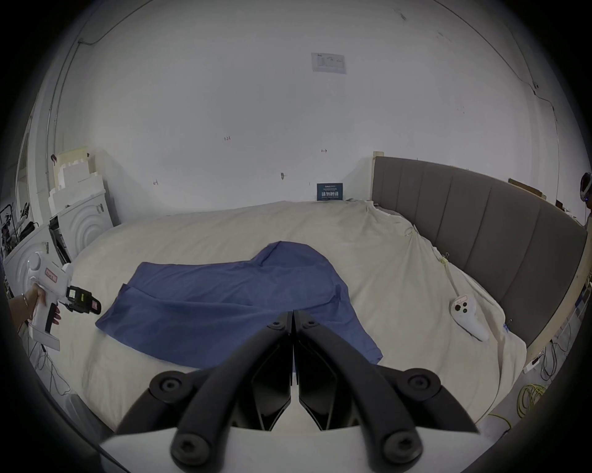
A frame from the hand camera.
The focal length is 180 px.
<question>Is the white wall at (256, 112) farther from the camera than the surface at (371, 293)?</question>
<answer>Yes.</answer>
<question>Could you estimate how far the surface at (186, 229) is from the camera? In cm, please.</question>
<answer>76.8 centimetres.</answer>
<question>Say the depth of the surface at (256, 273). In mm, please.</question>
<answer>461 millimetres.</answer>
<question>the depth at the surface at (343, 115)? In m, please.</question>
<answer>0.909 metres.</answer>
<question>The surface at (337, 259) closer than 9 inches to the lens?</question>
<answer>No.</answer>
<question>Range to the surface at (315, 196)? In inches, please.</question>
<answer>44.9 inches.</answer>
